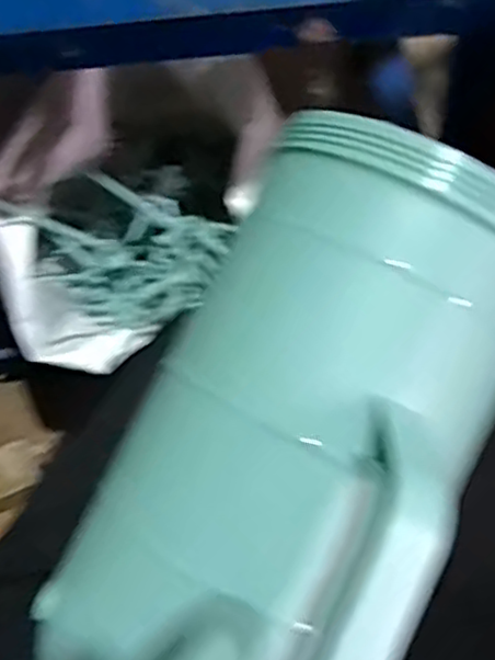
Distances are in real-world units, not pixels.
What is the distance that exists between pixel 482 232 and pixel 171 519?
0.188 meters

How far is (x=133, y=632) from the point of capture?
31.1cm

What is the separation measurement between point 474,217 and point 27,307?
20.82 inches

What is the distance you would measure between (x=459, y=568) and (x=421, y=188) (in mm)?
201

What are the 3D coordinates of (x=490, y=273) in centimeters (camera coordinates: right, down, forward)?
(11.2, -2.6, 33.4)

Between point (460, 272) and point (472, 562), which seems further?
point (472, 562)

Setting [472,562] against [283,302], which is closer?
[283,302]

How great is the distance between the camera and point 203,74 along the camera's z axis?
75.7 cm

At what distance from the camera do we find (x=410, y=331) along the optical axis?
0.331m

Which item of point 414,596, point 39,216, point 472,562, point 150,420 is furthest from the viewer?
point 39,216

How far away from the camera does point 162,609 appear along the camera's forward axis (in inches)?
12.21

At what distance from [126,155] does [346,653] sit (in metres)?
0.662

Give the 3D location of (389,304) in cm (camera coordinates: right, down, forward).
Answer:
(6.4, -1.2, 33.2)

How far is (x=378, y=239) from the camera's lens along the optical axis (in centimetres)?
33.4

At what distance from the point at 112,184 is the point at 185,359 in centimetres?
43.4

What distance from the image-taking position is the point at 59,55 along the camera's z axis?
0.550 m

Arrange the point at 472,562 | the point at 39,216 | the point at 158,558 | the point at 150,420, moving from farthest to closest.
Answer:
the point at 39,216 > the point at 472,562 > the point at 150,420 > the point at 158,558

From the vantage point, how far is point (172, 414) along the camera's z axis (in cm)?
34.9

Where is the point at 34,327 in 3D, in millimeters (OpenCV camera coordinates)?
(-211, -4, 762)

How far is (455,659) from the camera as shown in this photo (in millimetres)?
388

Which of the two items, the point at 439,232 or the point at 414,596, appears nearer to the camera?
the point at 414,596

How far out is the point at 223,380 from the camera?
0.339 metres

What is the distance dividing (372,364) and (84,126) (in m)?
0.531
